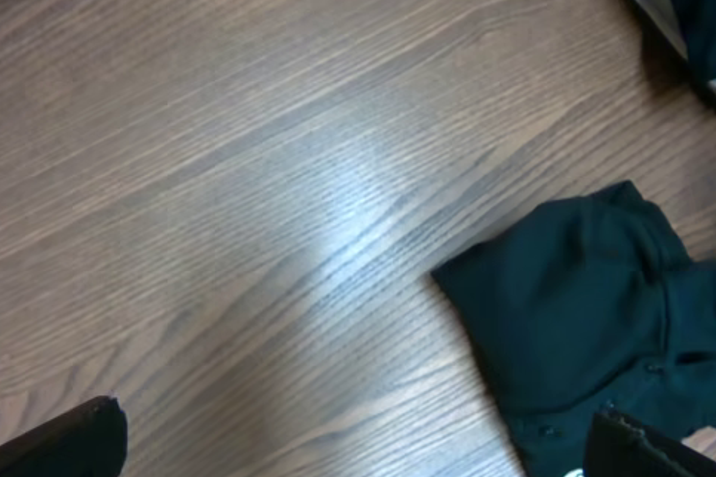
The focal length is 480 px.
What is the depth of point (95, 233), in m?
0.337
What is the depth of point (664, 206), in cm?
38.3
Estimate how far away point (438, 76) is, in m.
0.370
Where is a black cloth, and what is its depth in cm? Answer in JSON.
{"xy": [589, 304], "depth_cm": 31.6}
